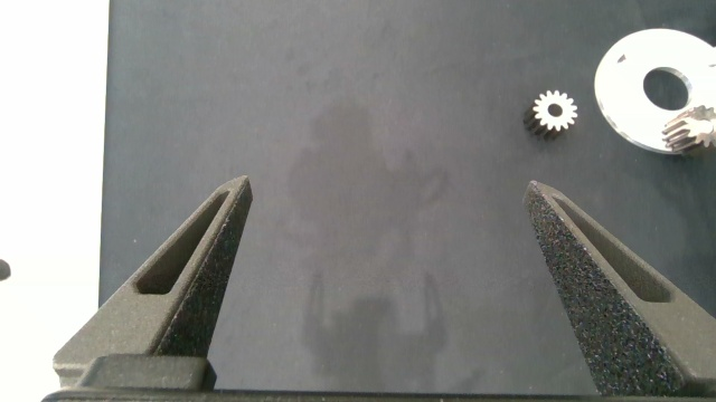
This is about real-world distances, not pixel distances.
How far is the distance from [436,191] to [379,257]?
0.285 ft

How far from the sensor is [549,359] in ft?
1.072

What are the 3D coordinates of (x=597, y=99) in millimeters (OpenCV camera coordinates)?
(253, -107, 379)

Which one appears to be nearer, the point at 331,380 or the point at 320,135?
the point at 331,380

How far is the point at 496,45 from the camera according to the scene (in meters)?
0.398

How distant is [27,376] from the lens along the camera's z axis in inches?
13.11

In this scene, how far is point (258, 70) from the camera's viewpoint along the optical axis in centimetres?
39.4

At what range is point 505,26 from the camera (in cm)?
40.3

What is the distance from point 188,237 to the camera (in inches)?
3.69

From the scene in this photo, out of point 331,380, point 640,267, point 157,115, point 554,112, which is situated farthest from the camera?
point 157,115

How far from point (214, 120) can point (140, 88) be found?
9.2cm

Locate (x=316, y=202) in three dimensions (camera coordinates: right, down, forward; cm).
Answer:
(-4.1, 0.2, 36.2)

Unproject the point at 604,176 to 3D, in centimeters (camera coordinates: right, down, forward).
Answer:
(24.8, -2.4, 36.2)

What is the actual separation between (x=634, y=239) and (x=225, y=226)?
0.395m

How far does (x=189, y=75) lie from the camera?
0.394m

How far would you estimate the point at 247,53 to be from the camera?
15.70 inches

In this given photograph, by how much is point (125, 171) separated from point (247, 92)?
15.0cm

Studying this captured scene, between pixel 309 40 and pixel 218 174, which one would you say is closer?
pixel 218 174

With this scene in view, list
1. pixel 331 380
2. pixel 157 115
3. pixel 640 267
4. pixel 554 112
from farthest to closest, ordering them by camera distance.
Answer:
pixel 157 115 > pixel 554 112 > pixel 331 380 > pixel 640 267

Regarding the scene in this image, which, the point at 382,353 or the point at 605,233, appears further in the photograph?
the point at 382,353

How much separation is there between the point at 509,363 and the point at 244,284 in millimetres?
256

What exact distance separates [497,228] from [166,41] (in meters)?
0.409

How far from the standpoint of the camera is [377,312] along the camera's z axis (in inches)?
13.35
